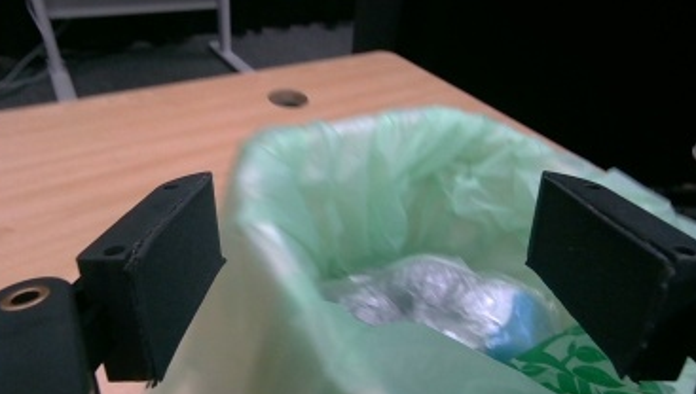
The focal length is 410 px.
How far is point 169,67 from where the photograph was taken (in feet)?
6.407

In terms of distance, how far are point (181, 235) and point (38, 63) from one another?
2.247m

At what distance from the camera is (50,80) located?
1.705 m

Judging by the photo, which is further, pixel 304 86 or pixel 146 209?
pixel 304 86

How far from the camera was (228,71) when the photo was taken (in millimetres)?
2004

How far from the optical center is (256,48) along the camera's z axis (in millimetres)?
2210

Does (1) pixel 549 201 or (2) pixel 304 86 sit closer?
(1) pixel 549 201

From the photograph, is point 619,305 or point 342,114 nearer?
point 619,305

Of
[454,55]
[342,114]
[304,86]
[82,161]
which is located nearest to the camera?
[82,161]

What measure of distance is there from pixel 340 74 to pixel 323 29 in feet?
7.214

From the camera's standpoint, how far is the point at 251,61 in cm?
207.4

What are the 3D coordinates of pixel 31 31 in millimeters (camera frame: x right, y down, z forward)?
(-1340, -703, 1703)

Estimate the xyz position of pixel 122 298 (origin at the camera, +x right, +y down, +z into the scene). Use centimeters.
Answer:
(-3.6, 1.6, 6.6)

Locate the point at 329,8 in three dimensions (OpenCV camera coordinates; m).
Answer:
(-0.119, -1.183, 2.557)

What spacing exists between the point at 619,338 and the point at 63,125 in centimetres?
47.5

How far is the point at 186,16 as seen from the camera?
6.975 feet

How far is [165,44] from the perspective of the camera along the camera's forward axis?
7.039ft

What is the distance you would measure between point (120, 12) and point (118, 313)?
6.931 feet

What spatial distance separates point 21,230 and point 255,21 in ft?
7.500

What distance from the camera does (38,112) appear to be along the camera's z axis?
0.412 metres

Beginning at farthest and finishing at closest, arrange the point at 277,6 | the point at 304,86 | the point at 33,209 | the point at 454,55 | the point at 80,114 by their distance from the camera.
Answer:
the point at 277,6 → the point at 454,55 → the point at 304,86 → the point at 80,114 → the point at 33,209

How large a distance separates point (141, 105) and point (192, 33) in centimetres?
201.0

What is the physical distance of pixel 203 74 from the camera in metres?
1.948
